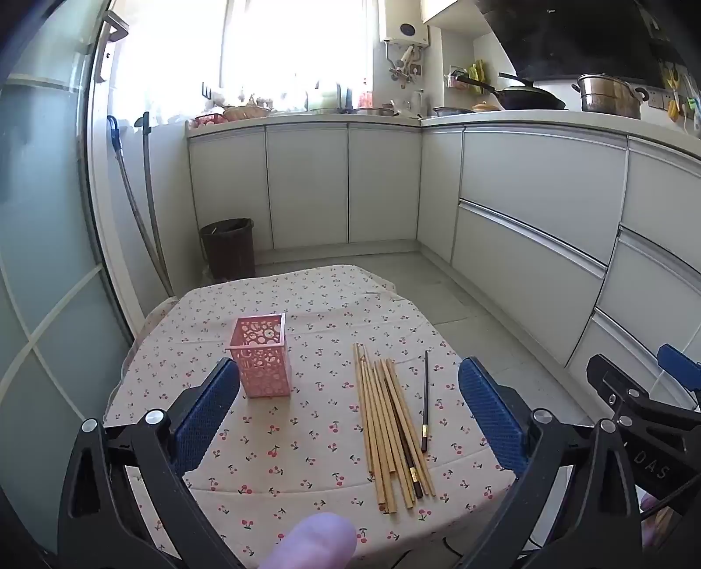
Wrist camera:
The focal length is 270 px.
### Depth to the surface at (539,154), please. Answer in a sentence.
The distance from the camera to the surface at (539,154) comes out to 57.9cm.

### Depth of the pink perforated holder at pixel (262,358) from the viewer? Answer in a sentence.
From where the picture was taken, the pink perforated holder at pixel (262,358) is about 32.0cm away.

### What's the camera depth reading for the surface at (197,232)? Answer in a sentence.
In this image, the depth of the surface at (197,232) is roughly 120.1cm.

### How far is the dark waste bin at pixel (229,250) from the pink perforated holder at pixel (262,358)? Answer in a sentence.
The segment joining the dark waste bin at pixel (229,250) and the pink perforated holder at pixel (262,358) has a length of 85.8cm.

